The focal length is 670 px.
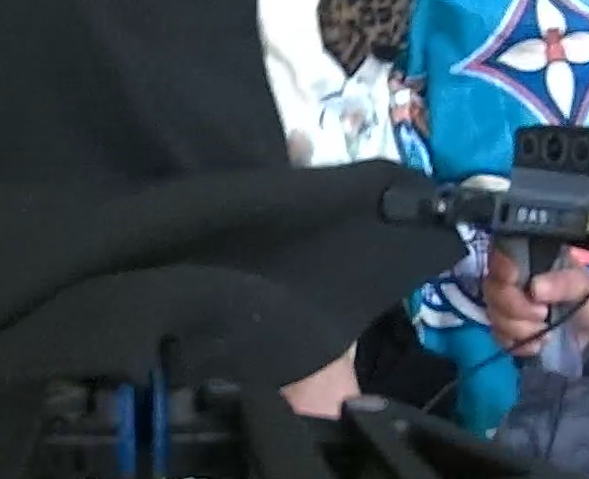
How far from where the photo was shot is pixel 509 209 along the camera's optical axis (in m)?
0.435

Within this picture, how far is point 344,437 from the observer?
0.305 ft

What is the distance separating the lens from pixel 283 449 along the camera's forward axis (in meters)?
0.083

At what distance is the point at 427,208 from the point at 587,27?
1.587 ft

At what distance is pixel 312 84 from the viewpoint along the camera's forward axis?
0.523 metres

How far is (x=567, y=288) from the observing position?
0.475 m

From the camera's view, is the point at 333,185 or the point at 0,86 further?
the point at 333,185

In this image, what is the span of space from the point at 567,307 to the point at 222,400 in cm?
44.9

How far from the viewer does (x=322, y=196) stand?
0.360m

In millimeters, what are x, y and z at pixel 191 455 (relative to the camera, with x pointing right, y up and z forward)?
(-14, -33, 95)

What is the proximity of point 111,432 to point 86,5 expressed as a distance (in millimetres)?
184

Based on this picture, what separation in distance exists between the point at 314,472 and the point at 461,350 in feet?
2.364

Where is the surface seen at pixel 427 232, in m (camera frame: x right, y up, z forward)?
(0.088, 0.004, 0.426)

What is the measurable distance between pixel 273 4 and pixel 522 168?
23.7 cm

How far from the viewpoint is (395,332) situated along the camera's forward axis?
0.675 m

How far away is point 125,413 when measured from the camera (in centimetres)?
9.7

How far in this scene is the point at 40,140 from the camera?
212 mm

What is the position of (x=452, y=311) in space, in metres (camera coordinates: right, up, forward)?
(0.193, -0.087, 0.779)

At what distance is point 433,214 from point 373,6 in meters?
0.280
